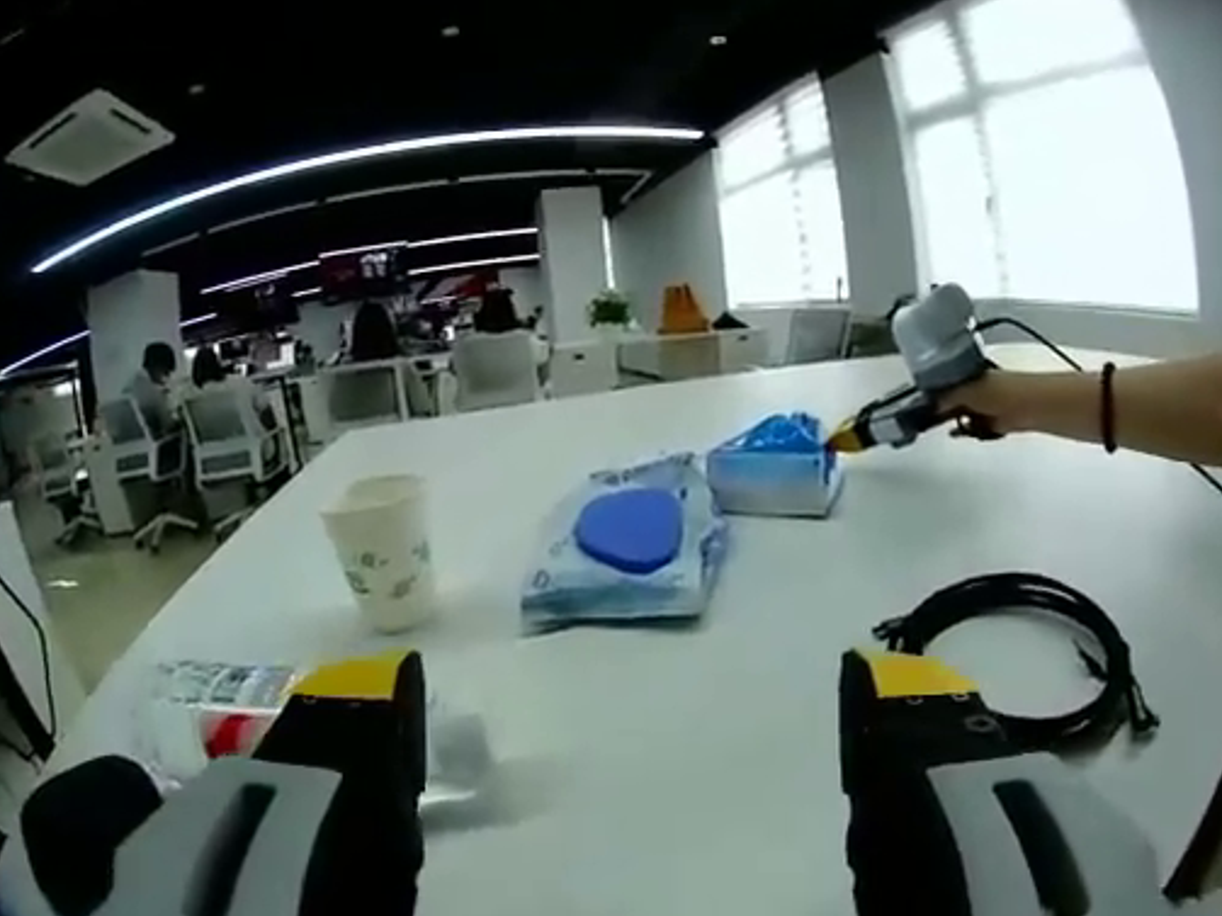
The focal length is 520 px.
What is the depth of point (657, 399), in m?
0.990
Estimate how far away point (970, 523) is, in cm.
33.6
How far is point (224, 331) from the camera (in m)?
3.603
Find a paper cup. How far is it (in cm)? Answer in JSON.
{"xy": [375, 528], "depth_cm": 25.5}
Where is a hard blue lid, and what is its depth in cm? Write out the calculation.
Position in the image: (630, 528)
Edges: (574, 530), (681, 530)
Span in pixels = 681 - 574 = 107 px
Actual span: about 7.7 cm
Distance = focal length * actual span / span in pixels = 520 * 7.7 / 107 = 37.4 cm
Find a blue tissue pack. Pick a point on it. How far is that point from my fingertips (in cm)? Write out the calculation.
Where the fingertips would meet: pixel (637, 613), depth: about 12.4 cm
Blue tissue pack: pixel (776, 470), depth: about 40.7 cm
Ahead = object depth - fingertip depth = 40.7 - 12.4 = 28.3 cm
Right of the fingertips: about 10.6 cm
Down from the fingertips: about -0.6 cm
Distance = sqrt(ahead^2 + right^2 + down^2) = sqrt(28.3^2 + 10.6^2 + (-0.6)^2) = 30.2 cm
